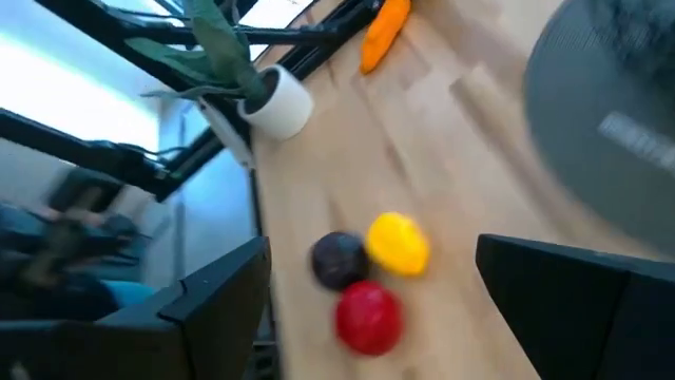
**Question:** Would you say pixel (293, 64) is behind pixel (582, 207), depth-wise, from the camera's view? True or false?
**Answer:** true

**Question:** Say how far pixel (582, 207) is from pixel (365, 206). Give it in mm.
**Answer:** 215mm

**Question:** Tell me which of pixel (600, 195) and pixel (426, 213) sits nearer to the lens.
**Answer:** pixel (600, 195)

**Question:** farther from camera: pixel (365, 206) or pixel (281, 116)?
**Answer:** pixel (281, 116)

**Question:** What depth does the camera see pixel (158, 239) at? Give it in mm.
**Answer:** 2194mm

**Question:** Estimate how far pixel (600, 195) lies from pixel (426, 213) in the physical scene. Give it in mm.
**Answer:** 149mm

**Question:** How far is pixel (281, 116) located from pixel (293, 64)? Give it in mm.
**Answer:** 148mm

